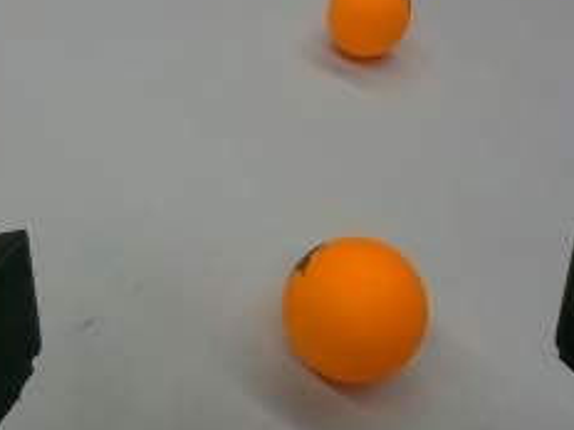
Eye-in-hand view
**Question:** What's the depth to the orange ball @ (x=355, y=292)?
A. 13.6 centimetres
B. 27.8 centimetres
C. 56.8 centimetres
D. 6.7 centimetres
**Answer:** A. 13.6 centimetres

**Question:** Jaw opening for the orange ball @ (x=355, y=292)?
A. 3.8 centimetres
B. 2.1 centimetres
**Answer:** A. 3.8 centimetres

